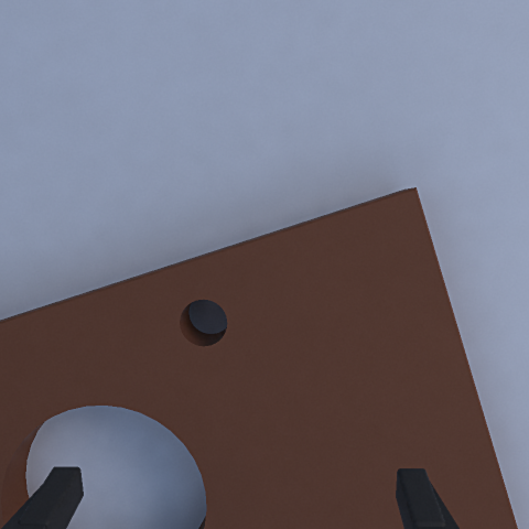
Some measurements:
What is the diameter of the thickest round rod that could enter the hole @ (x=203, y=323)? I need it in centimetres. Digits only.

1.2

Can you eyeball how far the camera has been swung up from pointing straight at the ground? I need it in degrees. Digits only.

6

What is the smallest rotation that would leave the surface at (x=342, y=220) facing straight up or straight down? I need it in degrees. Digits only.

1

